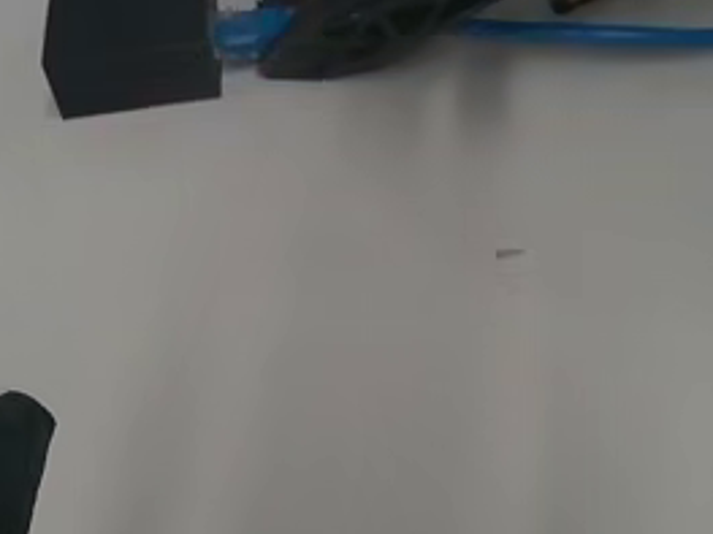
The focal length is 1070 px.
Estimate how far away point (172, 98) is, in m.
0.280
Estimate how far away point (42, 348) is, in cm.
23.8
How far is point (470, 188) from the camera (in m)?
0.249
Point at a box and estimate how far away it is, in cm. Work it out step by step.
Pixel: (136, 17)
Opposite edges: (45, 33), (214, 8)
Size in pixels = sqrt((214 - 45)**2 + (33 - 8)**2) = 171 px
Real size ~ 4.6 cm
Depth = focal length * real size / size in pixels = 1070 * 4.6 / 171 = 28.8 cm
